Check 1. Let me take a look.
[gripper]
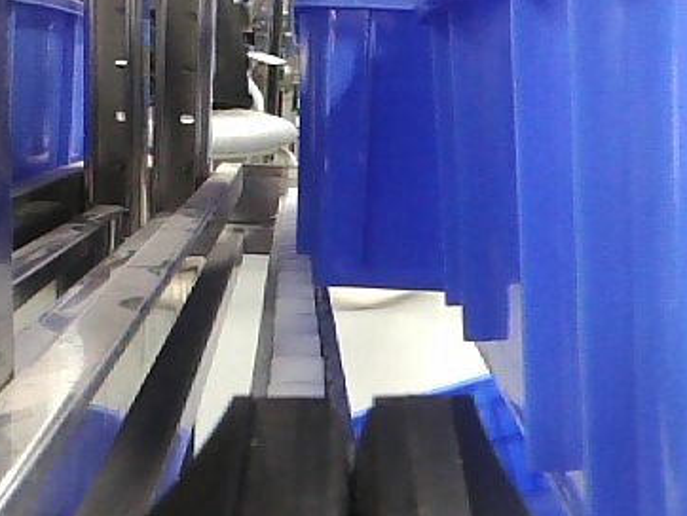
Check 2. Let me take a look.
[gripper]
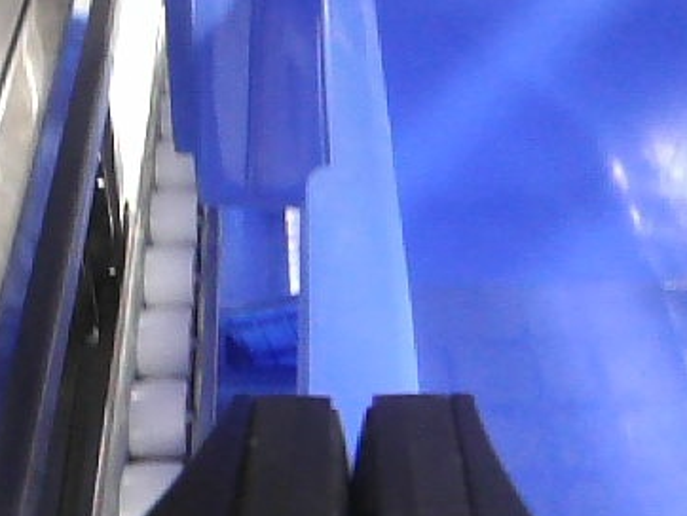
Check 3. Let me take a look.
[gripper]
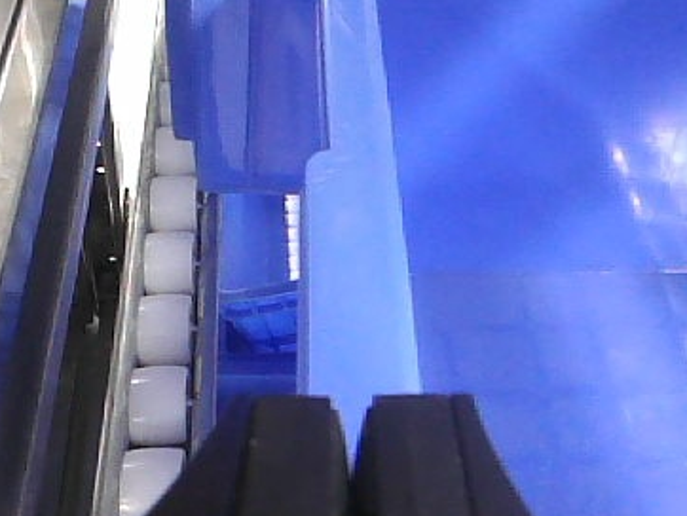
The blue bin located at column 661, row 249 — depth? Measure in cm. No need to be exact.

42

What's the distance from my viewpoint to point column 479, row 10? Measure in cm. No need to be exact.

32

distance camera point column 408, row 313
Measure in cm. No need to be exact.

18

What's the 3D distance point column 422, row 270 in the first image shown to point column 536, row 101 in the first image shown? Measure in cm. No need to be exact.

30

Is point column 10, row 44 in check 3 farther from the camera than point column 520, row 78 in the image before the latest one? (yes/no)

yes

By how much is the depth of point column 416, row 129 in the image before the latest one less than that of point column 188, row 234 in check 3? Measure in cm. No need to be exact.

9

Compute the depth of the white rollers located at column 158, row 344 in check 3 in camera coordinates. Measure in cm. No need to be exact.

41

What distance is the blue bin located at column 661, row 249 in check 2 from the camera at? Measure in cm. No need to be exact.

42

